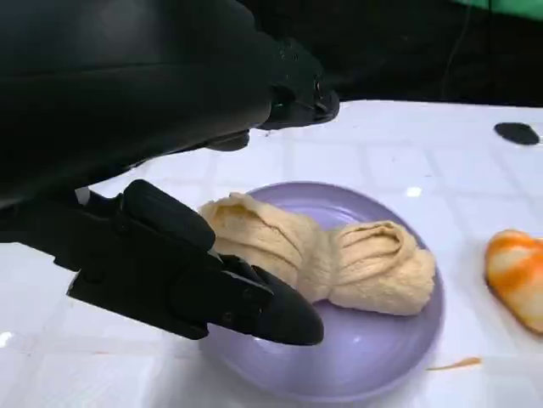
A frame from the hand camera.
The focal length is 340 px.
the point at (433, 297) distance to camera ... 0.25 m.
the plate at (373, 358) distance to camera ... 0.23 m.
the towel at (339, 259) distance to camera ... 0.23 m.
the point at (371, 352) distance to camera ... 0.23 m.
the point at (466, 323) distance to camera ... 0.26 m.
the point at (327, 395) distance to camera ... 0.21 m.
